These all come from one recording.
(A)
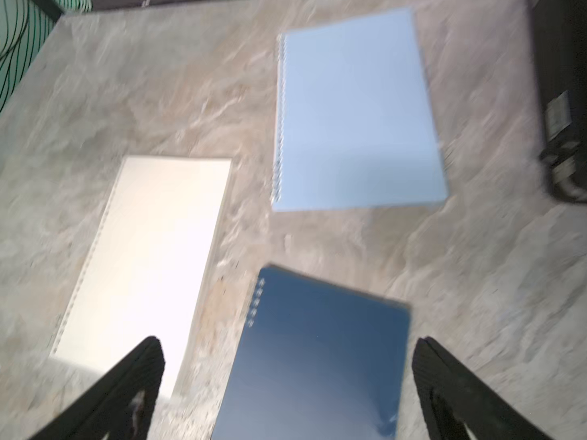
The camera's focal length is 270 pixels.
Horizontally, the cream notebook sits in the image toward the left.
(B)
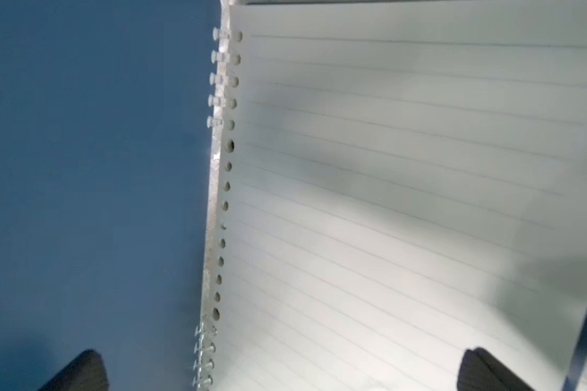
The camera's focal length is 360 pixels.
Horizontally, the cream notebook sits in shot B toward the right.
